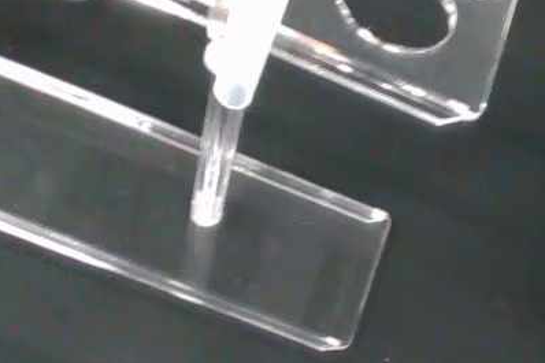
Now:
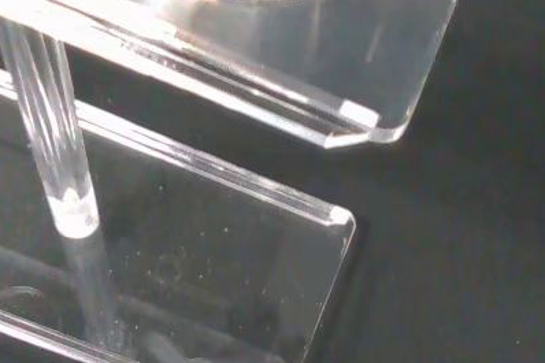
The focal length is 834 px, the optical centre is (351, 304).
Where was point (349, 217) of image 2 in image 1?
[385, 216]
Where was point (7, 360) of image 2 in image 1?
[163, 304]
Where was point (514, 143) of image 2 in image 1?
[490, 171]
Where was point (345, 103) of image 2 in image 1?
[450, 100]
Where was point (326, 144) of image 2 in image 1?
[437, 123]
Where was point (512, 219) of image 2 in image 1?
[493, 222]
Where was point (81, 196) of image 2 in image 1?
[217, 192]
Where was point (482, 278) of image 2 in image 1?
[475, 259]
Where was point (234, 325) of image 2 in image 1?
[312, 285]
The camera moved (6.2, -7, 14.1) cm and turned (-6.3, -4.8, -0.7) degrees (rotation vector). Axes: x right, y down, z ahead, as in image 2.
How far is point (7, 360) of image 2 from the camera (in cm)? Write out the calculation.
Match in image 1: (163, 304)
Lens distortion: small
With the camera's turn undone = (163, 304) rotated by (6.3, 4.8, 0.7) degrees = (235, 211)
Shift in x = 235 − 7 = 228 px
Pixels from centre = 235 − 351 = -116 px
Depth = (focal length × move right − pixels from centre × move ahead) ÷ shift = (834 × 6.2 − (-116) × 14.1) ÷ 228 = (5170.8 − (-1635.6)) ÷ 228 = 6806.4 ÷ 228 = 29.9 cm
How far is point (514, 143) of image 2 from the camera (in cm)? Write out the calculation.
Match in image 1: (490, 171)
Lens distortion: small
With the camera's turn undone = (490, 171) rotated by (6.3, 4.8, 0.7) degrees = (570, 74)
Shift in y = 74 − 143 = -69 px
Pixels from centre = 74 − 304 = -230 px
Depth = (focal length × move down − pixels from centre × move ahead) ÷ shift = (834 × (-7) − (-230) × 14.1) ÷ (-69) = (-5838 − (-3243)) ÷ (-69) = -2595 ÷ (-69) = 37.6 cm
